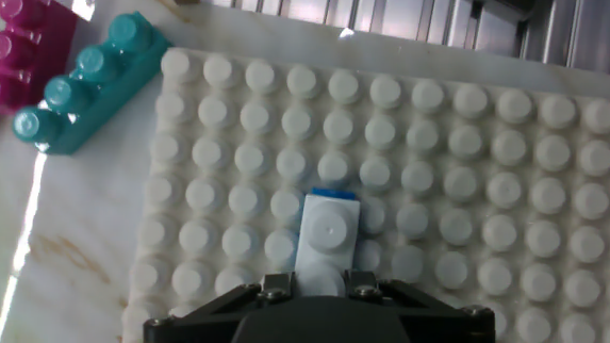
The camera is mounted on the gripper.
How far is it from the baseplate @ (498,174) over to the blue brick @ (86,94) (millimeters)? Somewhere around 311 mm.
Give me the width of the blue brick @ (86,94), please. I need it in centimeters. 4.5 cm
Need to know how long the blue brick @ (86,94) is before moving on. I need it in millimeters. Approximately 121 mm.
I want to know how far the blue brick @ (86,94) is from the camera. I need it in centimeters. I'd say 35.6 cm.
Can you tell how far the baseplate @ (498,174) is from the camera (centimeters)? Roughly 36.0 cm.
